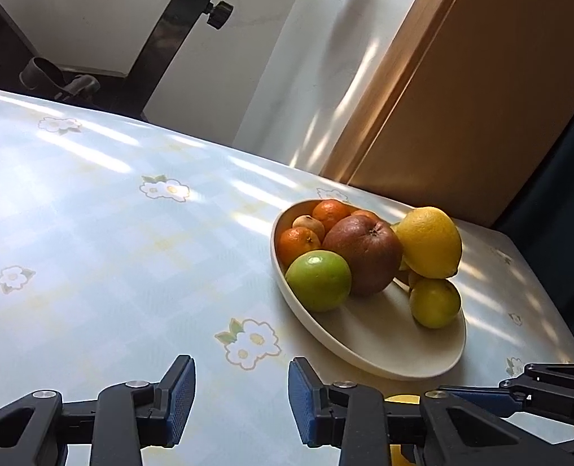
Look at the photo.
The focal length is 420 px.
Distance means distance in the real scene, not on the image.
Input: If I drew a straight line from the point at 455,100 to the point at 322,309, how long would it be?
Output: 14.6 inches
Input: Verify: the point at 26,328 has smaller depth from the camera than the point at 322,309.
Output: Yep
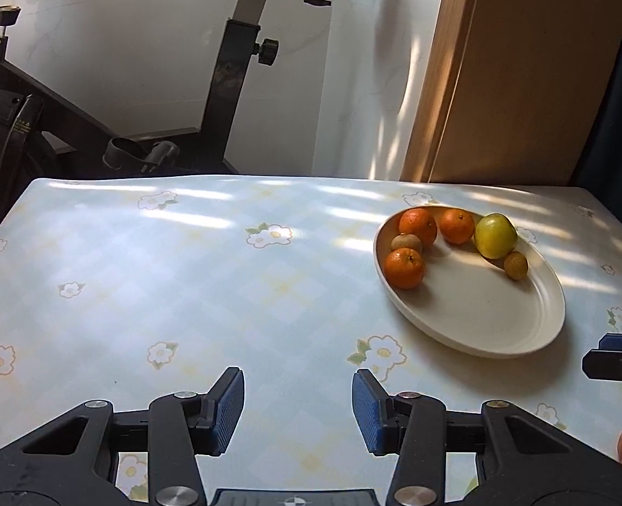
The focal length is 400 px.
Input: If I drew a straight line from the point at 66,82 to the point at 422,304, how long would it be?
Output: 40.3 inches
Input: Verify: the point at 422,304 has smaller depth from the camera than the point at 343,475.
Output: Nope
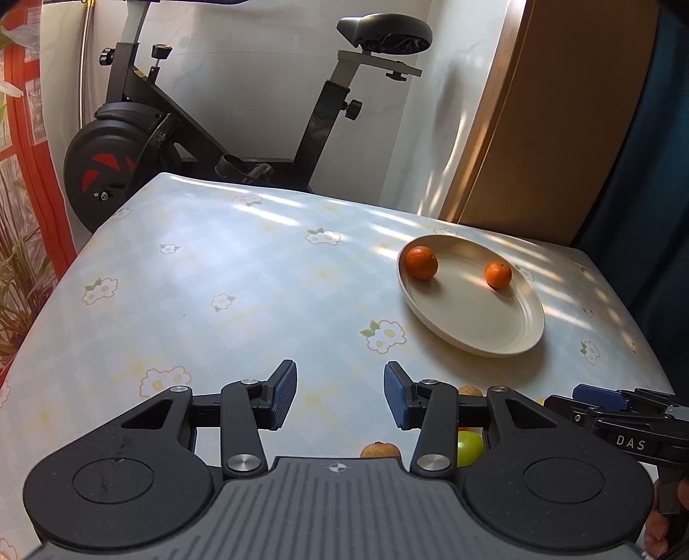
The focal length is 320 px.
Input: If I drew a straight line from the point at 565,277 to the point at 129,389, how long would it be?
Output: 25.1 inches
Input: Verify: the point at 274,510 has smaller depth from the camera than the point at 565,277.
Output: Yep
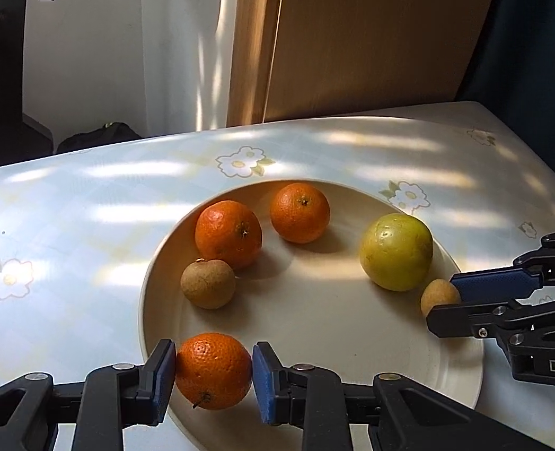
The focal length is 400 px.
Input: If I drew a straight line from the point at 442,46 to the point at 196,441, how long would it be?
Output: 19.2 inches
Input: Verify: the point at 507,116 has smaller depth from the camera than the point at 104,132.
Output: Yep
